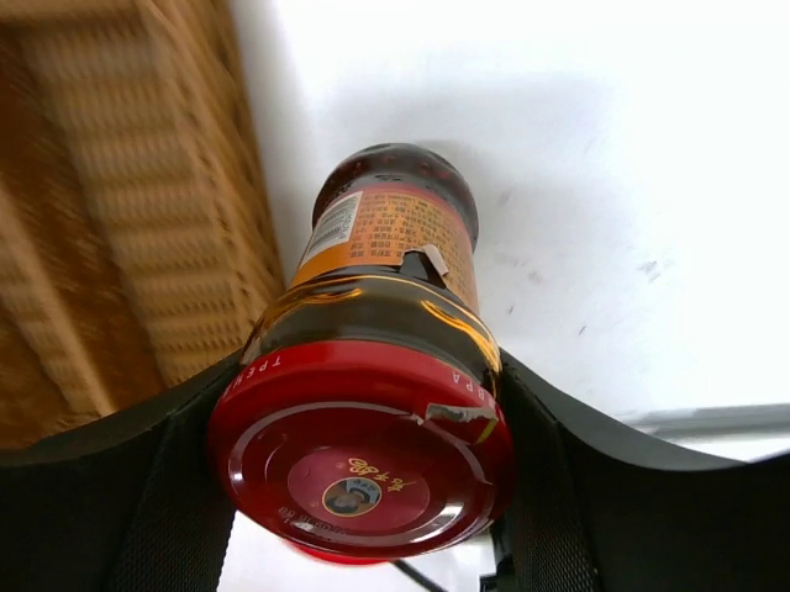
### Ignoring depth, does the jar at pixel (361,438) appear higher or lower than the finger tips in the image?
Lower.

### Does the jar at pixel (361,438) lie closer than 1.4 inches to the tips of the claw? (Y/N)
N.

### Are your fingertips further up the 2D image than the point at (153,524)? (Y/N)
Y.

